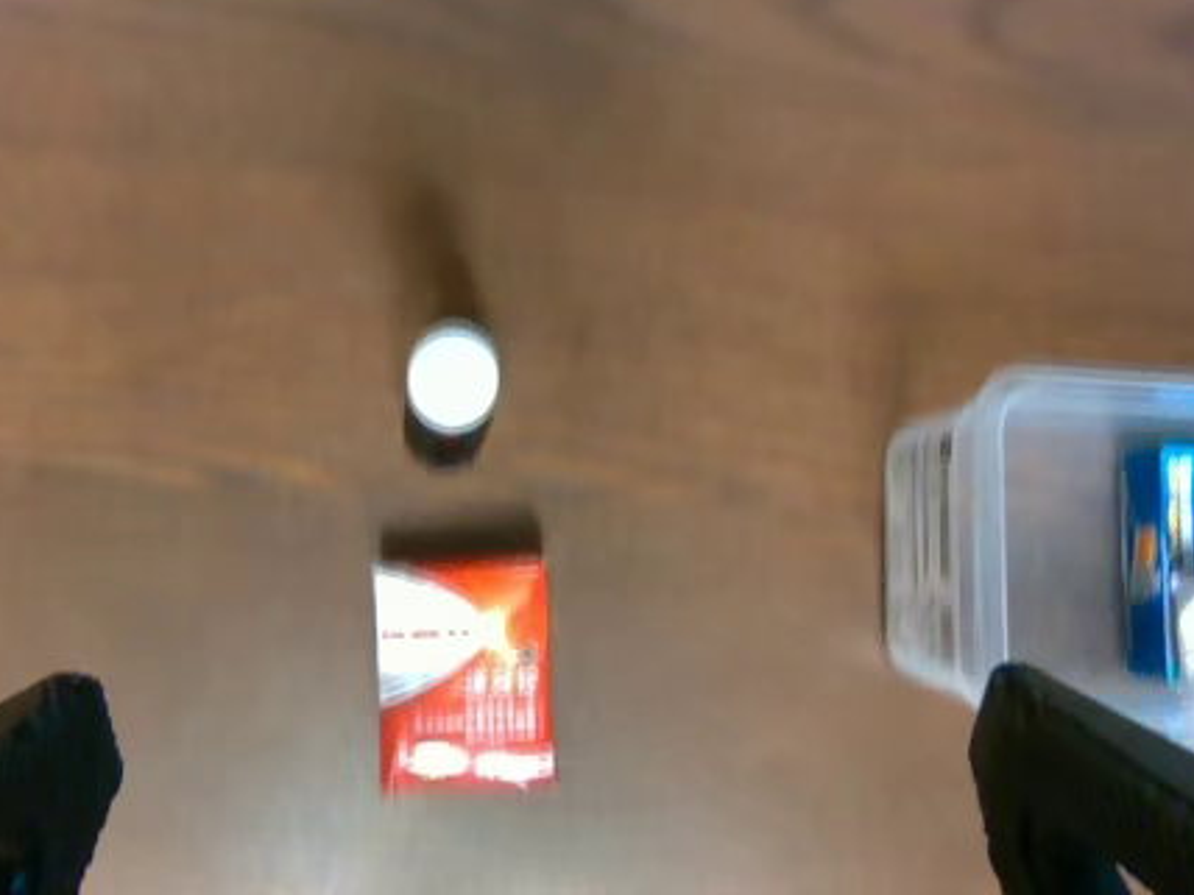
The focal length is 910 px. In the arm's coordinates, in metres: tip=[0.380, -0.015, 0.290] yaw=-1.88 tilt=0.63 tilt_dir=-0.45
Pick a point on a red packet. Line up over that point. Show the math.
Red packet: at (456, 606)
Going straight down, the gripper lands at: (449, 593)
Offset right in the image ~ 0.003 m
Offset up in the image ~ -0.005 m
Image right, in the arm's axes = (cos(yaw), sin(yaw)) = (cos(-1.88), sin(-1.88)) = (-0.304, -0.953)
Image up, in the arm's axes = (-sin(yaw), cos(yaw)) = (0.953, -0.304)
Move = offset right * image right + offset up * image up = 0.003 * (-0.304, -0.953) + (-0.005) * (0.953, -0.304) = (-0.006, -0.001) m
New position = tip + move = (0.380, -0.015) + (-0.006, -0.001) = (0.374, -0.016) m
Length of the move = sqrt((-0.006)**2 + (-0.001)**2) = 0.006 m
Lined up before moving (within 0.02 m)? 0.006 < 0.02, so yes
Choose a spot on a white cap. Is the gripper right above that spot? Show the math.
White cap: at (450, 375)
Going straight down, the gripper lands at: (449, 593)
Offset right in the image ~ -0.003 m
Offset up in the image ~ 0.072 m
Image right, in the arm's axes = (cos(yaw), sin(yaw)) = (cos(-1.88), sin(-1.88)) = (-0.304, -0.953)
Image up, in the arm's axes = (-sin(yaw), cos(yaw)) = (0.953, -0.304)
Move = offset right * image right + offset up * image up = -0.003 * (-0.304, -0.953) + 0.072 * (0.953, -0.304) = (0.070, -0.019) m
New position = tip + move = (0.380, -0.015) + (0.070, -0.019) = (0.450, -0.034) m
Length of the move = sqrt(0.070**2 + (-0.019)**2) = 0.073 m
Lined up (within 0.02 m)? 0.073 >= 0.02, so no
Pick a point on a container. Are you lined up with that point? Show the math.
Container: at (1058, 422)
Going straight down, the gripper lands at: (449, 593)
Offset right in the image ~ 0.285 m
Offset up in the image ~ 0.078 m
Image right, in the arm's axes = (cos(yaw), sin(yaw)) = (cos(-1.88), sin(-1.88)) = (-0.304, -0.953)
Image up, in the arm's axes = (-sin(yaw), cos(yaw)) = (0.953, -0.304)
Move = offset right * image right + offset up * image up = 0.285 * (-0.304, -0.953) + 0.078 * (0.953, -0.304) = (-0.012, -0.295) m
New position = tip + move = (0.380, -0.015) + (-0.012, -0.295) = (0.368, -0.310) m
Length of the move = sqrt((-0.012)**2 + (-0.295)**2) = 0.295 m
Lined up (within 0.02 m)? 0.295 >= 0.02, so no
